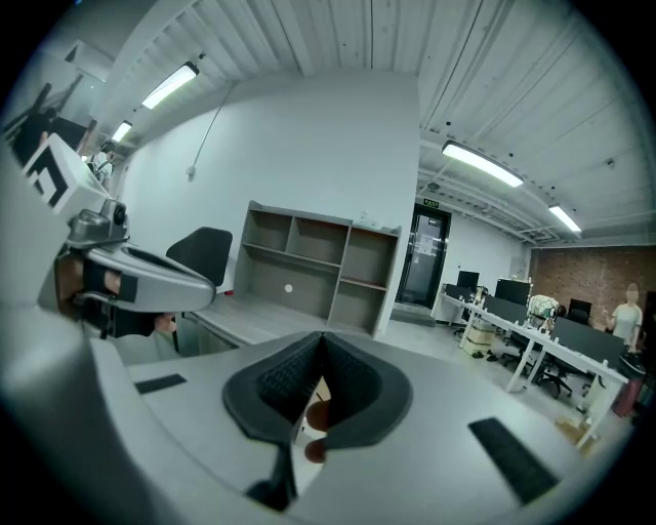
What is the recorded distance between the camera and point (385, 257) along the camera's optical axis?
856mm

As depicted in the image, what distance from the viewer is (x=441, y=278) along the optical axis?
3.090 m

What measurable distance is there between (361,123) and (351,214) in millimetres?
687

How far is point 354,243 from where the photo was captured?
0.882 m

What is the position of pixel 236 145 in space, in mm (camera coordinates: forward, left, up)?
(1023, 767, 957)

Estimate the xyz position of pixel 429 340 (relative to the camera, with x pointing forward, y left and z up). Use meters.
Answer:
(2.190, -1.783, -1.437)

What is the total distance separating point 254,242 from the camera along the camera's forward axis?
962 millimetres

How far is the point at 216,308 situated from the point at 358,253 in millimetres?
819

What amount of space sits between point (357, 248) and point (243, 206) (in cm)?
84.9

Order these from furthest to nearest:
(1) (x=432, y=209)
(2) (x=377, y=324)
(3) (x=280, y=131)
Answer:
1. (1) (x=432, y=209)
2. (3) (x=280, y=131)
3. (2) (x=377, y=324)

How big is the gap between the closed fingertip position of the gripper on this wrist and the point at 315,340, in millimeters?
9

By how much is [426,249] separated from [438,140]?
2.435 m

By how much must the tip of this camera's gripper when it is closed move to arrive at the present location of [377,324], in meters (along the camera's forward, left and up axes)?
(0.657, -0.278, -0.302)

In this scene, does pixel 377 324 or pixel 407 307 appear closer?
pixel 377 324

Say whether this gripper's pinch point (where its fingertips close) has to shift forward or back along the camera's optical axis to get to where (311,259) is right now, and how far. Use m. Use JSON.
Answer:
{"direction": "forward", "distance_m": 0.689}

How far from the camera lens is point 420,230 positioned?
10.679ft

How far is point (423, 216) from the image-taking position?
127.08 inches

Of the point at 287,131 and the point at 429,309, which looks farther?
the point at 429,309

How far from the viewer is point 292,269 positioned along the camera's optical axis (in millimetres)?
944

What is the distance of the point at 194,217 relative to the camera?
1109mm

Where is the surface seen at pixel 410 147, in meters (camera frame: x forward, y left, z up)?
(0.812, -0.549, 0.728)

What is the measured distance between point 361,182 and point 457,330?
3.809 m

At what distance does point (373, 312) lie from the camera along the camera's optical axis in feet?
2.838

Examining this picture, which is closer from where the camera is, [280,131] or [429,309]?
[280,131]

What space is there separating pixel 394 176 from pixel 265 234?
884mm

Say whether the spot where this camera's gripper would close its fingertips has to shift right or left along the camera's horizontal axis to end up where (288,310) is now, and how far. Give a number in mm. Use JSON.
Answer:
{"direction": "left", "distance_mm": 225}

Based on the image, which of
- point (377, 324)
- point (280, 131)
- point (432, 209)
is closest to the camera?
point (377, 324)
